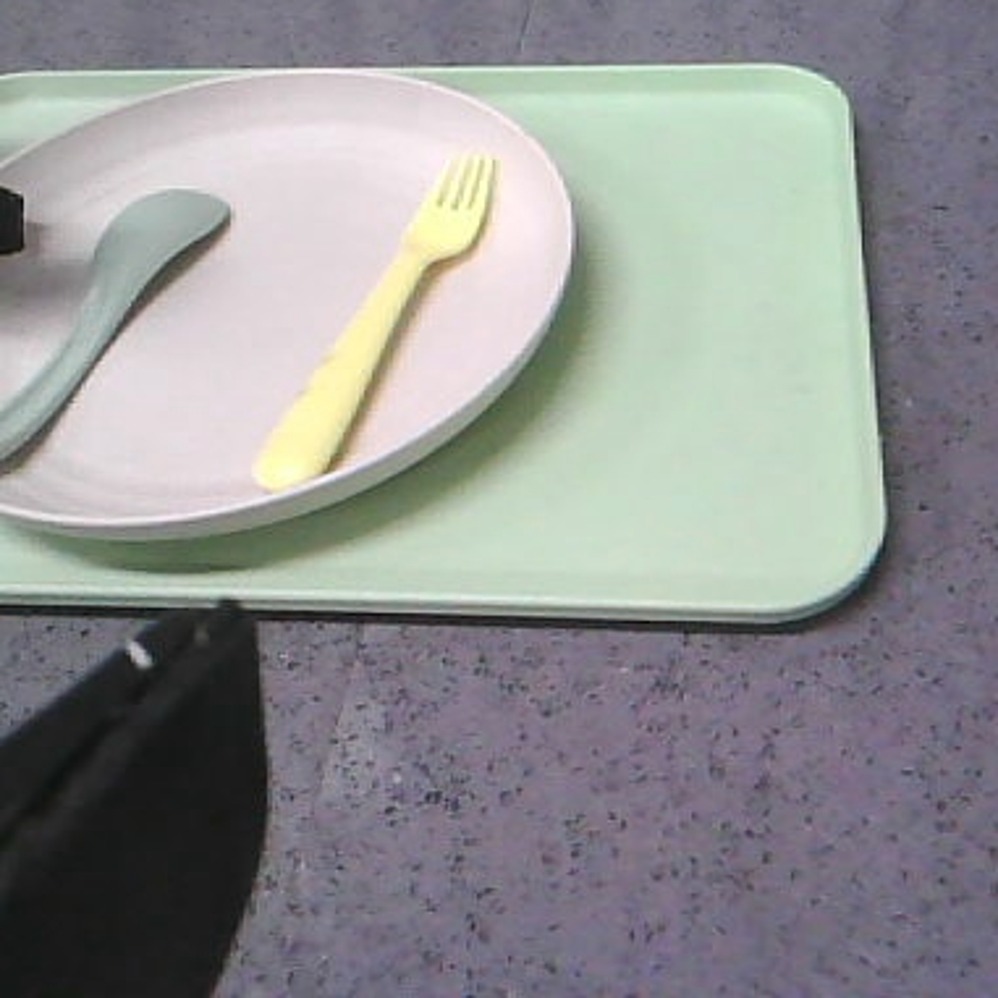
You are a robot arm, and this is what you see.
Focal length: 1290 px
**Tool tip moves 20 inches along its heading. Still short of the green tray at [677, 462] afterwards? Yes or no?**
no

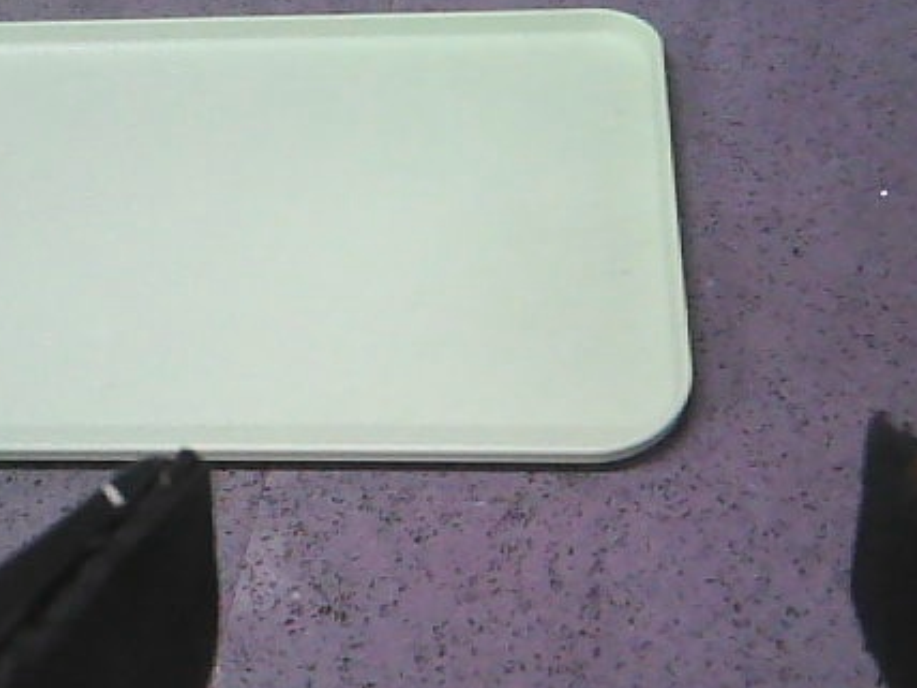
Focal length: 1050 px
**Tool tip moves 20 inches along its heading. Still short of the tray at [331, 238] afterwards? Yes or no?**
no

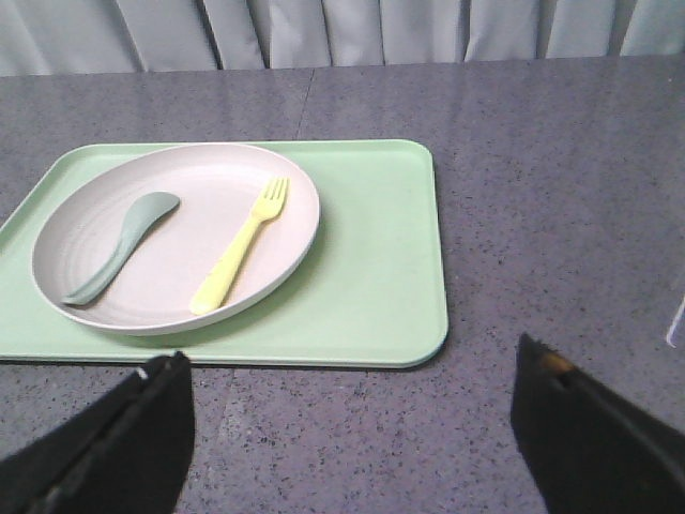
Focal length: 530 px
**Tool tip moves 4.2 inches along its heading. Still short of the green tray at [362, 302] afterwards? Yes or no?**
yes

